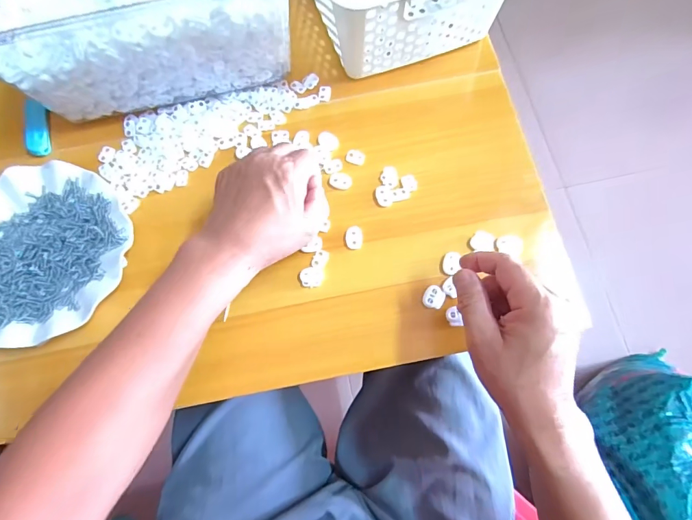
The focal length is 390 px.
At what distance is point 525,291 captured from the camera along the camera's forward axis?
0.283m

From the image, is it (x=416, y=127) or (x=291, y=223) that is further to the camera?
(x=416, y=127)

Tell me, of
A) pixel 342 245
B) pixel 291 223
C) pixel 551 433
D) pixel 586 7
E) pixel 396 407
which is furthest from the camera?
pixel 586 7

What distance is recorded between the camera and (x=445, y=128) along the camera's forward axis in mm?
427

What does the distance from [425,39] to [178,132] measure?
29.1 centimetres

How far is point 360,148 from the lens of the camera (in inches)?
16.97

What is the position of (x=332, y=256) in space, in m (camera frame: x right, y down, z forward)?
(-0.014, -0.004, 0.400)

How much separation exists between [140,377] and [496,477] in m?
0.366

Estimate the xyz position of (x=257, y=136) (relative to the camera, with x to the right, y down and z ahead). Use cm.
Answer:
(-9.8, -13.7, 43.8)

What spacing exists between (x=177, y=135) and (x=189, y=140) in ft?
0.049

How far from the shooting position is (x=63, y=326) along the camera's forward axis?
1.214 feet

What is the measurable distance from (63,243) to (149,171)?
11.2 cm

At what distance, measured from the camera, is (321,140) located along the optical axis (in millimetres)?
432

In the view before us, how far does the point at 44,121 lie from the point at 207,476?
433mm

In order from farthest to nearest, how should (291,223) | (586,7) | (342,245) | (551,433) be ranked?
(586,7) → (342,245) → (291,223) → (551,433)

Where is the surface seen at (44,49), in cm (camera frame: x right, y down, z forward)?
(-28.0, -19.5, 36.7)

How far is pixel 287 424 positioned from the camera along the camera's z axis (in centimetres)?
45.9

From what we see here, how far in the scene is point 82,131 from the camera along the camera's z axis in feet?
1.459

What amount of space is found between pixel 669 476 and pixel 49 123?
2.956ft

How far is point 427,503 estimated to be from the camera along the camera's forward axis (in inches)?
15.79

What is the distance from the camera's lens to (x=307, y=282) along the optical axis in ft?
1.283

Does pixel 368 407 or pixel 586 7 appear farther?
pixel 586 7
